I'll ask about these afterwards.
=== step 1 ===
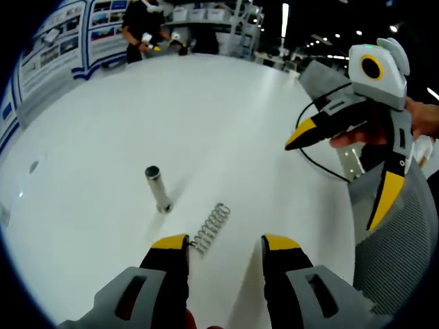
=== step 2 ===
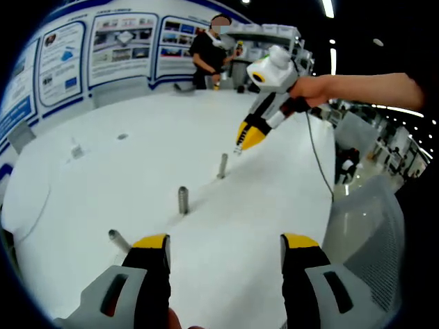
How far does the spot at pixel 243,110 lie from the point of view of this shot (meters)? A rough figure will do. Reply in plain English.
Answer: Roughly 0.83 metres.
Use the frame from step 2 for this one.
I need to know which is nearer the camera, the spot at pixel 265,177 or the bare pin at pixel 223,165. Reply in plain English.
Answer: The bare pin at pixel 223,165 is in front.
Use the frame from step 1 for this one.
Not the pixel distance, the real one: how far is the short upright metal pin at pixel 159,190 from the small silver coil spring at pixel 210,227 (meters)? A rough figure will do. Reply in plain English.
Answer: 0.06 metres or so.
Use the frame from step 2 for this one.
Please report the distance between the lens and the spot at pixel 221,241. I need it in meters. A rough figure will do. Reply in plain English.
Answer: It's roughly 0.21 metres from the lens.
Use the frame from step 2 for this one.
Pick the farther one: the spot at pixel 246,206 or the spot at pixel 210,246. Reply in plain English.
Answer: Looks like the spot at pixel 246,206.
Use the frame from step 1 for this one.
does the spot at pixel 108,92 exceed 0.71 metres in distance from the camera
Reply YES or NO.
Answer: NO.
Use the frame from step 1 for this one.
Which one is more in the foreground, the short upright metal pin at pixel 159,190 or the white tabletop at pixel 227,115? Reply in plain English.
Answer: The nearer one is the short upright metal pin.
